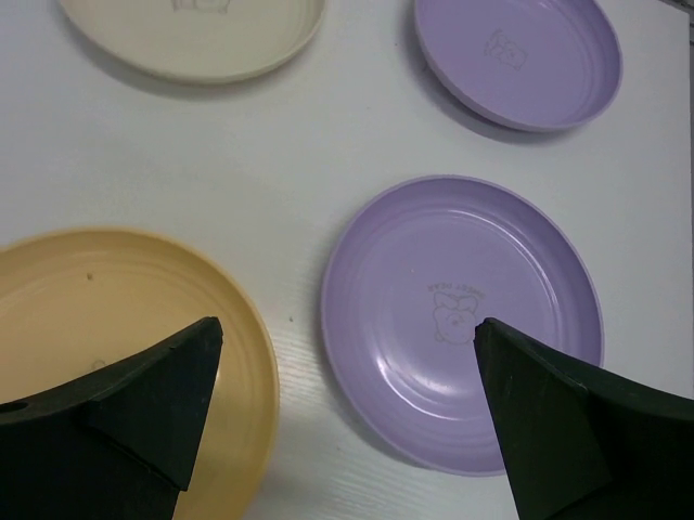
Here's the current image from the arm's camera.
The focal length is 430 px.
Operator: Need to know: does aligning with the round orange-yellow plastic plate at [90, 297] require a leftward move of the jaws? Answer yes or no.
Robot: yes
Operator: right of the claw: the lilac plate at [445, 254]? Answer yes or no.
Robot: yes
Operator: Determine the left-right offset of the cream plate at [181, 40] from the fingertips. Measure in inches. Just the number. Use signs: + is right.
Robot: -4.9
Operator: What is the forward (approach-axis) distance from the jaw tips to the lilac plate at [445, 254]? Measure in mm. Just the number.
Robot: 127
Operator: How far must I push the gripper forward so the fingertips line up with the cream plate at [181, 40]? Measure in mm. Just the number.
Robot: 255
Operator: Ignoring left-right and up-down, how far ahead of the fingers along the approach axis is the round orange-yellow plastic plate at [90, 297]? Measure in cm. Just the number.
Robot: 7.1
